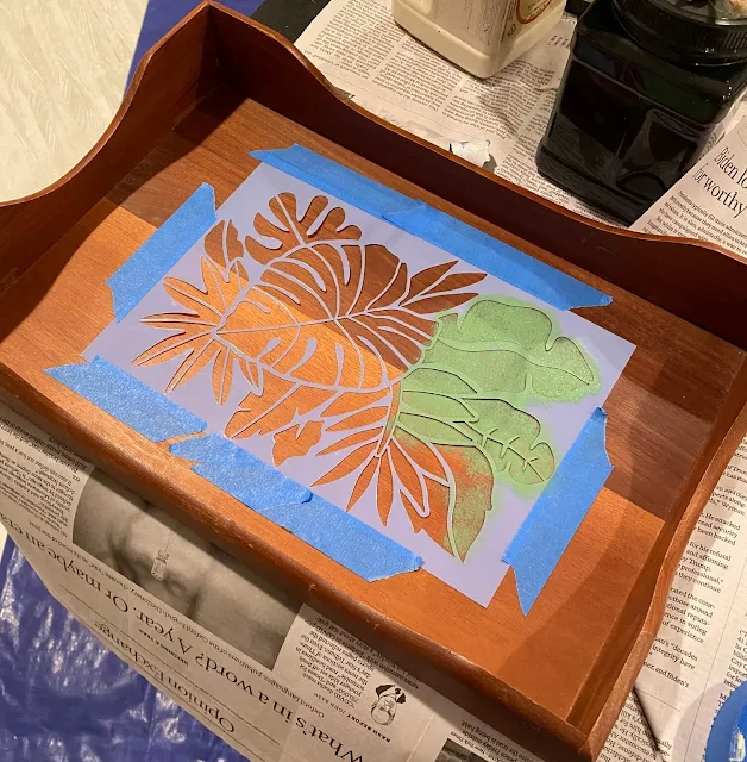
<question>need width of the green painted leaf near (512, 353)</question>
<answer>Approximately 0.060 metres</answer>
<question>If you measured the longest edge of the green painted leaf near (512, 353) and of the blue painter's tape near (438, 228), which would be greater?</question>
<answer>The blue painter's tape</answer>
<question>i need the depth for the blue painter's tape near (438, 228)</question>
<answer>Approximately 0.813 metres</answer>
